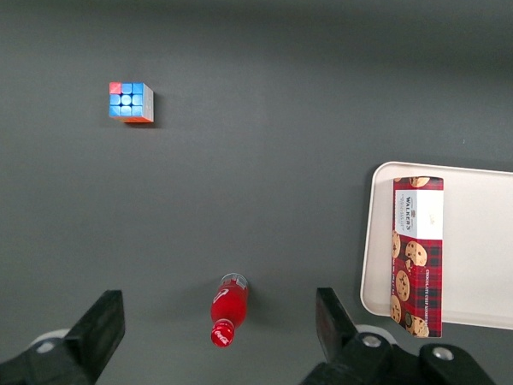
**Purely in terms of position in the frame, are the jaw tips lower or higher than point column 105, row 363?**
Higher

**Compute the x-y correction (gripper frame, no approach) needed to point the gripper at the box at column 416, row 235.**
27.6 centimeters to the right; 7.9 centimeters down

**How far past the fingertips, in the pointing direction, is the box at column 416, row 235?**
Roughly 32.1 centimeters

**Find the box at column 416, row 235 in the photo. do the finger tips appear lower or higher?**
Lower

